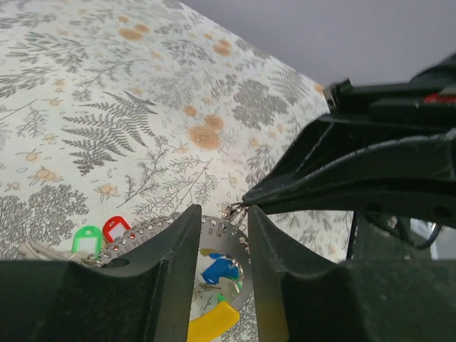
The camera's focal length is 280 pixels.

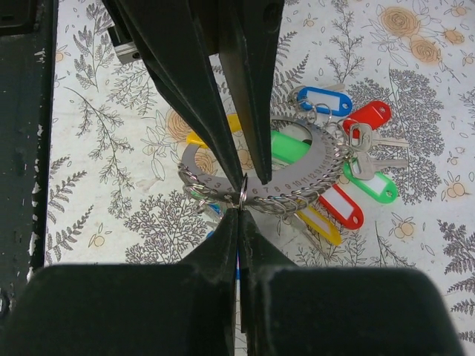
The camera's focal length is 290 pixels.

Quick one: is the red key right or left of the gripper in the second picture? right
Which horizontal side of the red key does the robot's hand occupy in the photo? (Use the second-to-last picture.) right
